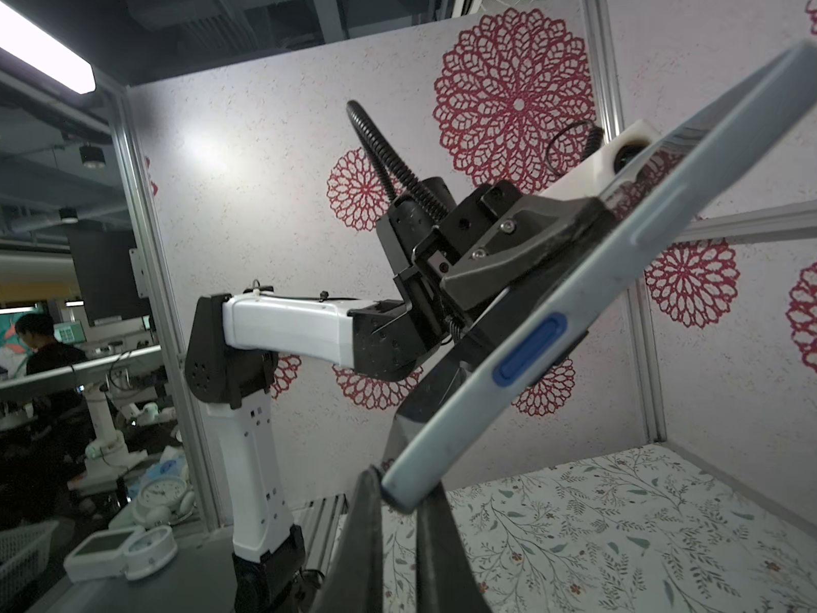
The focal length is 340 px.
Please give the three-axis offset from the jaws to the bright blue side button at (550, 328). I need it in inches.
It needs 1.5in right, 1.7in up and 0.4in forward.
